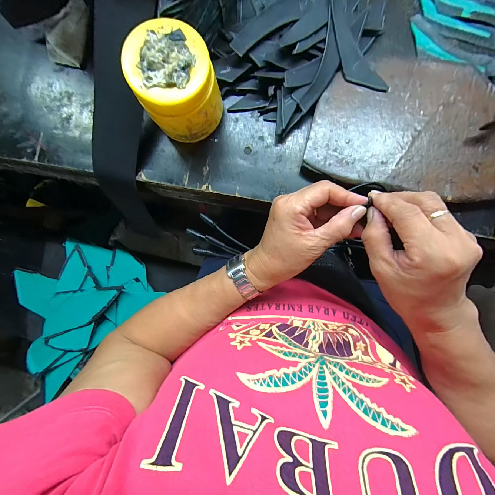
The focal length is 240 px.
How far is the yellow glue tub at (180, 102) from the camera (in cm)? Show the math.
Opposite edges: (145, 21), (204, 139)
Physical span ≈ 16.3 cm
Span in the image = √((204 - 145)² + (139 - 21)²) = 132 px
Distance = focal length × physical span / span in the image = 240 × 16.3 / 132 = 29.6 cm
